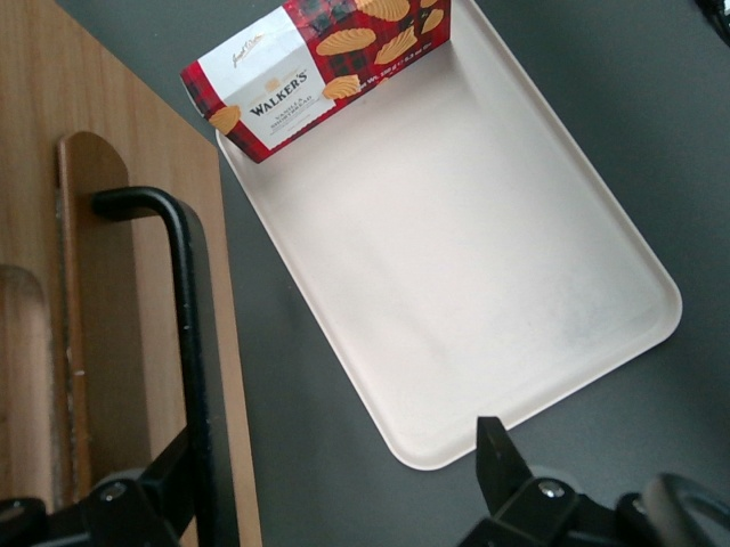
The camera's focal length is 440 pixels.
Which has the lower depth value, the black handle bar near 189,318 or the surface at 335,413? The black handle bar near 189,318
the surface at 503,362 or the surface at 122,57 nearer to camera The surface at 503,362
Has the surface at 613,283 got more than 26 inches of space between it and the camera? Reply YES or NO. NO
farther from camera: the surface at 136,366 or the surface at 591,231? The surface at 591,231
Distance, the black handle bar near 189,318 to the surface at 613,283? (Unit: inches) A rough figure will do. 14 inches
